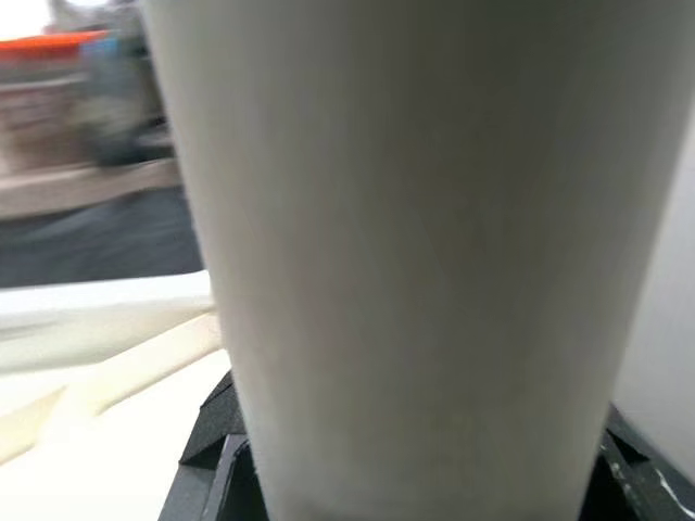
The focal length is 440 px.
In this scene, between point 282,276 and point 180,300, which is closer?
point 282,276

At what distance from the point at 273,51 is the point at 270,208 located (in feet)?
0.048

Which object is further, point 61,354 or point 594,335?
point 61,354

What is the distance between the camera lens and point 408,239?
0.139 ft

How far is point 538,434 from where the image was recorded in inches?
2.15

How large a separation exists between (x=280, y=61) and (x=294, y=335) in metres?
0.029

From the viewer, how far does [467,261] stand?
43 mm

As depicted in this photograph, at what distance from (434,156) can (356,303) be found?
0.056 feet

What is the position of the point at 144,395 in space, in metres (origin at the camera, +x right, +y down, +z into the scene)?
(-0.129, 0.088, 0.273)

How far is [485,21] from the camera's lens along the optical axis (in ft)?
0.111

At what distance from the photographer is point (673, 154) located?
0.146 feet

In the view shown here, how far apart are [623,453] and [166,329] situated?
292 mm

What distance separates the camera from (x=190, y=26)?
0.040 m

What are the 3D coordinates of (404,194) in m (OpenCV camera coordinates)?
(0.005, -0.006, 0.040)

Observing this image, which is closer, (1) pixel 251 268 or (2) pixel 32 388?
(1) pixel 251 268

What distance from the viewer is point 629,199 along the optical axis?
0.143 ft

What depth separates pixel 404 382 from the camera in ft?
0.162

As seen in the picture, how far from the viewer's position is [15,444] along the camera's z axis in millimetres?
242

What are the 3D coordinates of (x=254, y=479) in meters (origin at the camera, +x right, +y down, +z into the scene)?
(-0.014, 0.033, 0.065)

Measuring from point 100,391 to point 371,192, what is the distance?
0.290 metres
